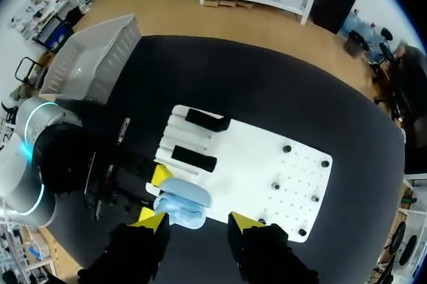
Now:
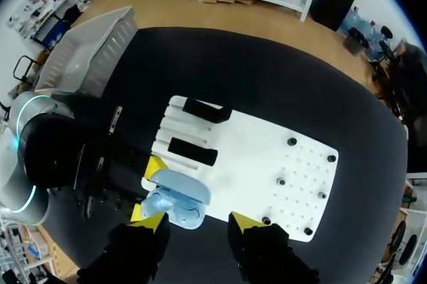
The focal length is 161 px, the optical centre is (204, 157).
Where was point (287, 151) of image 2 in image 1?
[282, 158]
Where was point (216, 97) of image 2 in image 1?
[216, 106]
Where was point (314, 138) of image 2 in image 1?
[309, 145]
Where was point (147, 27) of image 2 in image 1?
[150, 35]
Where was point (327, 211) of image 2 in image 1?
[320, 213]
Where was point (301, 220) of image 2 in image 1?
[295, 222]
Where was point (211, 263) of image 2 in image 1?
[211, 262]
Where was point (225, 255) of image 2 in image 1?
[224, 254]
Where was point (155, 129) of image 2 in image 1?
[159, 137]
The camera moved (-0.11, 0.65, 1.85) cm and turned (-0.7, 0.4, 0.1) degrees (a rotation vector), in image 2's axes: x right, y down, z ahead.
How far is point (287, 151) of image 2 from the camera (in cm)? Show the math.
Same point in image 1: (282, 158)
Lens distortion: too large to triangulate
Estimated depth ≈ 21.4 cm
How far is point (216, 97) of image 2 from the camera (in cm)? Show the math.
Same point in image 1: (216, 106)
Lens distortion: small
Corrected for the turn = (216, 106) rotated by (0.7, -0.4, -0.1) degrees = (215, 104)
Shift in y = 104 − 97 = 7 px, too small to triangulate
Estimated depth ≈ 24.1 cm
